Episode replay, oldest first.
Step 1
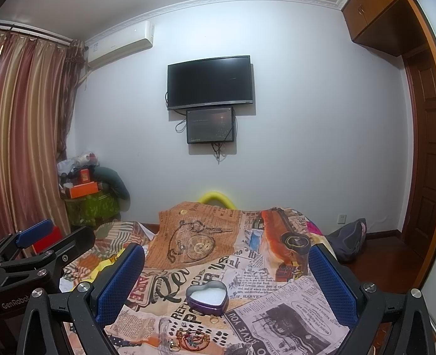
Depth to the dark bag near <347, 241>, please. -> 124 centimetres
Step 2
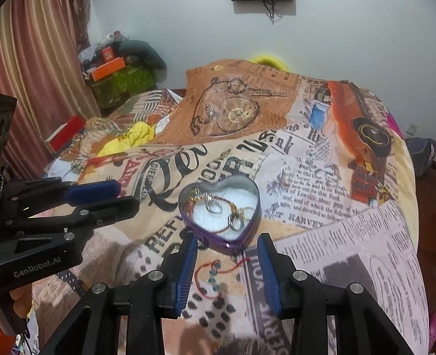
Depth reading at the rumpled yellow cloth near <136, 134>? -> 59 centimetres
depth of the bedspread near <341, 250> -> 18 centimetres
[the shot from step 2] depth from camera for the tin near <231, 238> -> 20 centimetres
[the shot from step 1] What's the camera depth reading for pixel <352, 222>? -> 140 centimetres
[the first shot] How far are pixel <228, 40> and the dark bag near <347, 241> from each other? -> 200 centimetres
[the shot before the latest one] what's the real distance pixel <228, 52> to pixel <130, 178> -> 151 centimetres
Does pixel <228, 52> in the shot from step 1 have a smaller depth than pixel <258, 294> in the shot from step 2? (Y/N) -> N
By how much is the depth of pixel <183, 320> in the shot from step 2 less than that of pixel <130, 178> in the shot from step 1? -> 166 centimetres
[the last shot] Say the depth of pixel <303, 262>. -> 18 centimetres
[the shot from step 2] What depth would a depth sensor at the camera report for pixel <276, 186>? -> 27 centimetres
